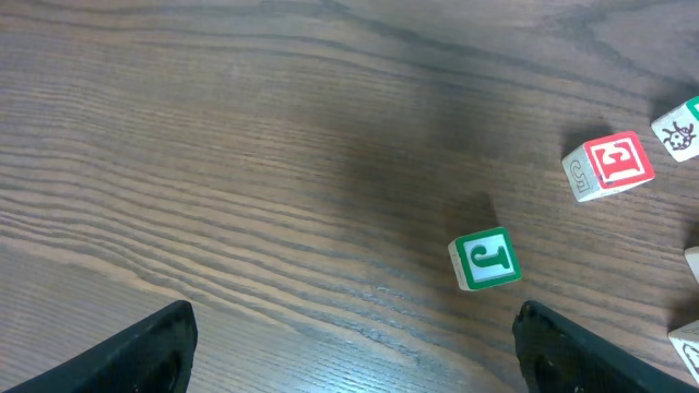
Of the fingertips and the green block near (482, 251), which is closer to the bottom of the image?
the fingertips

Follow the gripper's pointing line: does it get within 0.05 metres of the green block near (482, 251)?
no

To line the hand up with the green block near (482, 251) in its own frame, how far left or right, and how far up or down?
0.073 metres right, then 0.042 metres down

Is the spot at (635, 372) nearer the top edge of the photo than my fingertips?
no

